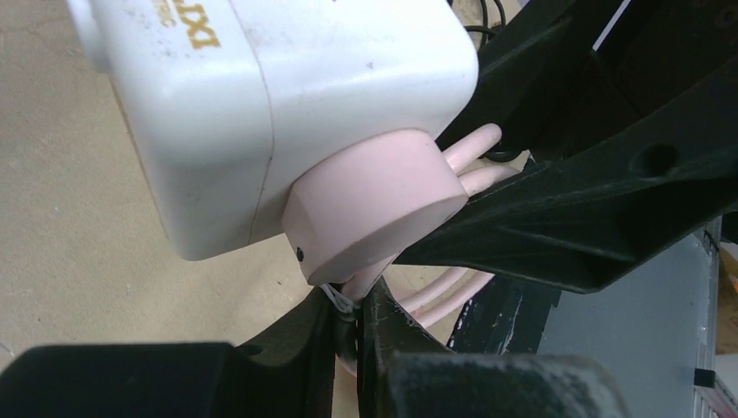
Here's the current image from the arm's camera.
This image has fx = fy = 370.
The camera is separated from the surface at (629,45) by 12.4 cm.
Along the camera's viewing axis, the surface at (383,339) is 8.0 cm out.
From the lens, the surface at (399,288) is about 33.1 cm away.
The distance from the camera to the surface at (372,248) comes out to 6.9 cm.
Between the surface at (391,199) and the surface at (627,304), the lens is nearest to the surface at (391,199).
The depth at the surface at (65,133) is 21.7 cm.
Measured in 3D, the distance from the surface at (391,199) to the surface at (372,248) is 1.2 cm.
